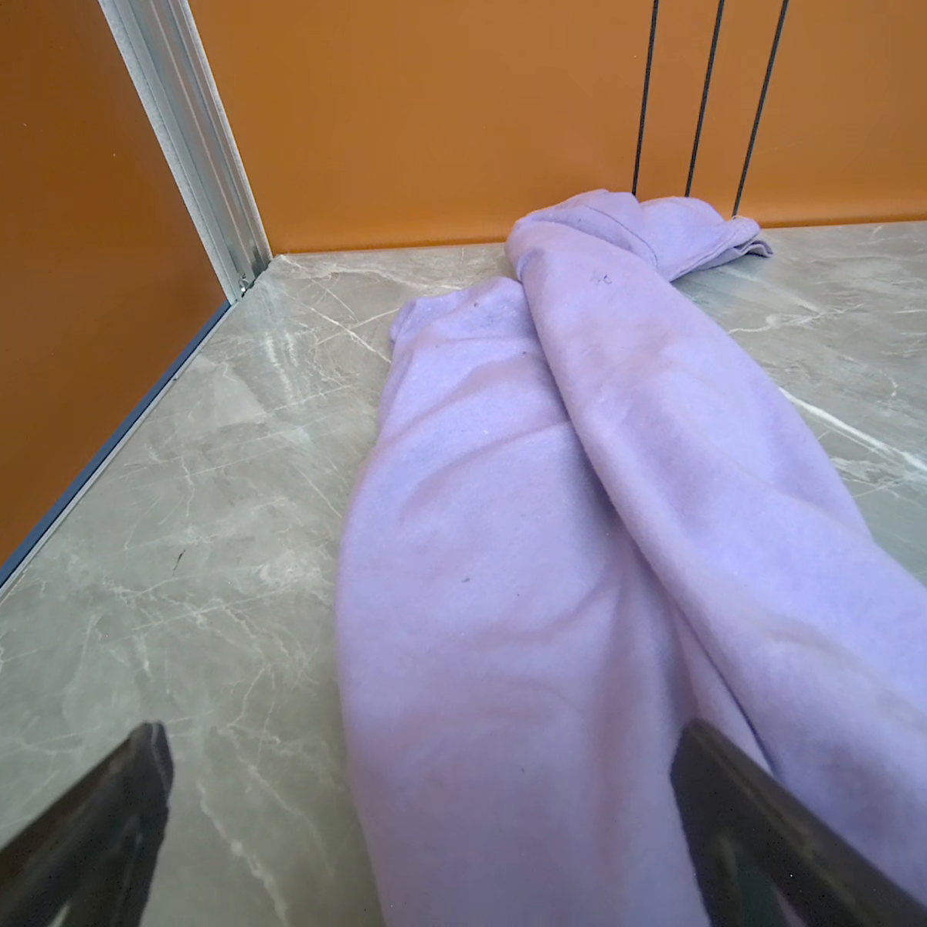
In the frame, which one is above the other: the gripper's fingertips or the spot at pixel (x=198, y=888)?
The gripper's fingertips.

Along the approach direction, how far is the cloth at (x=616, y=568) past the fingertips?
8.1 cm.

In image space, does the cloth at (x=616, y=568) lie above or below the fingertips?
Above.

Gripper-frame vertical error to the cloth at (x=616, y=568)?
Down by 2.5 cm.

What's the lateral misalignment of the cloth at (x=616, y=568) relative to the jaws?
Right by 6.7 cm.

